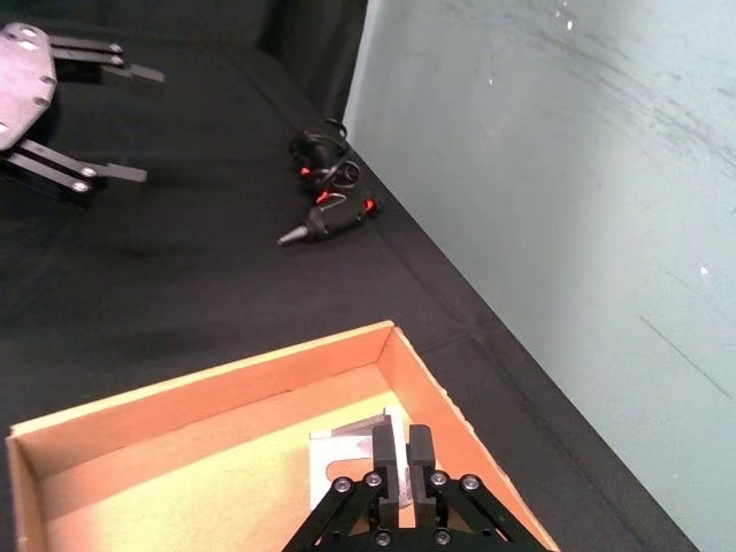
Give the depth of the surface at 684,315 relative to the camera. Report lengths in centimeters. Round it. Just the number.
51
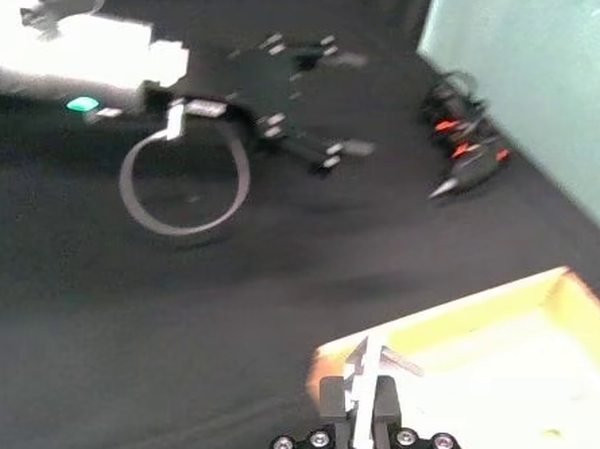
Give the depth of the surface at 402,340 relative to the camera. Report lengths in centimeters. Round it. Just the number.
33
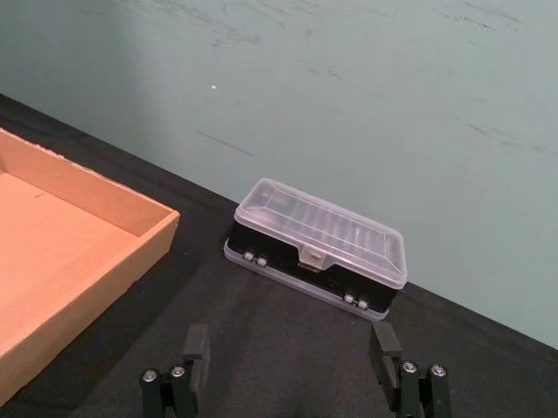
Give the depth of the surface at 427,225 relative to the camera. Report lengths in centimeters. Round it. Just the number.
68
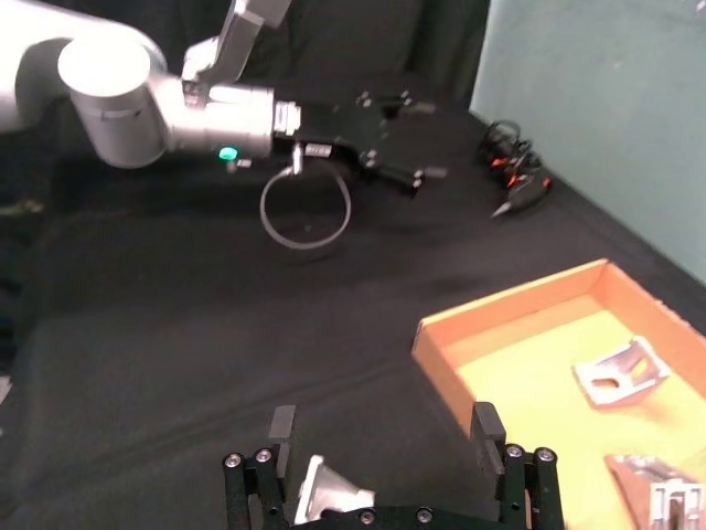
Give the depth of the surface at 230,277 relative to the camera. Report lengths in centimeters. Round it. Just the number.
39
